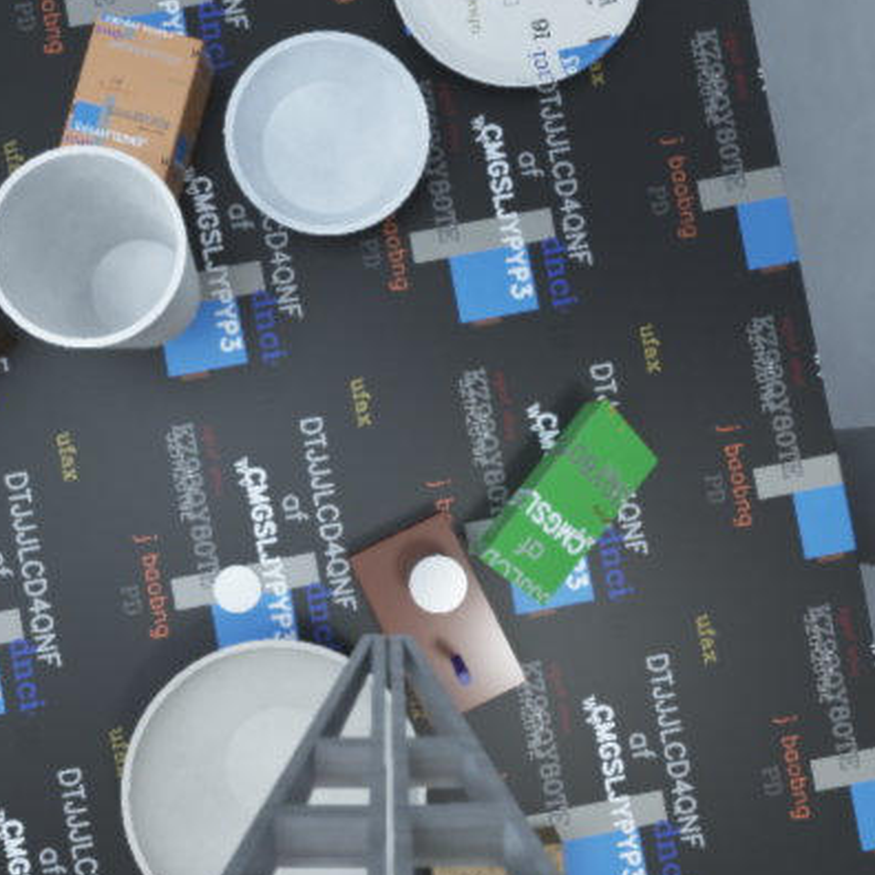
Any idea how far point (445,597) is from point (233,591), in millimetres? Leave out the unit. 110
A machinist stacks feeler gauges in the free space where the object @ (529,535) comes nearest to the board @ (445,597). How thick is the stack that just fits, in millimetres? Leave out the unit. 5
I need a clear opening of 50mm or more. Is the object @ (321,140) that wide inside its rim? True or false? True
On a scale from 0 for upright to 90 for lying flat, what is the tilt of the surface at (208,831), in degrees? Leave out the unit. 59
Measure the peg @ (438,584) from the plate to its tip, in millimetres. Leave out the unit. 22
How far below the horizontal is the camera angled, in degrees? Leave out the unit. 85
